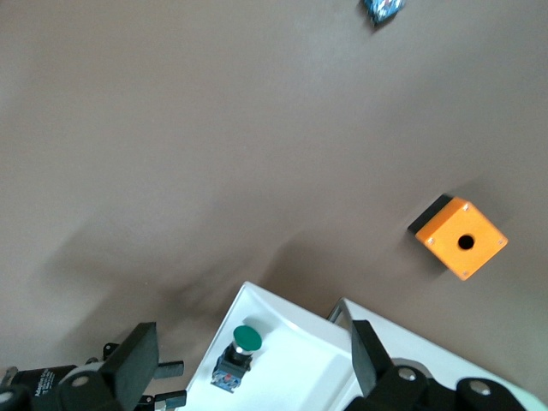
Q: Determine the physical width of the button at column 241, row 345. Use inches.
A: 1.4 in
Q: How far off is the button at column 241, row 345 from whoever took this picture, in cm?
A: 39.1 cm
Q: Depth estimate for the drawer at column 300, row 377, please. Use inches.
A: 17.0 in
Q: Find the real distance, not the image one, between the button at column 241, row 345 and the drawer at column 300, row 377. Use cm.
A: 10.2 cm
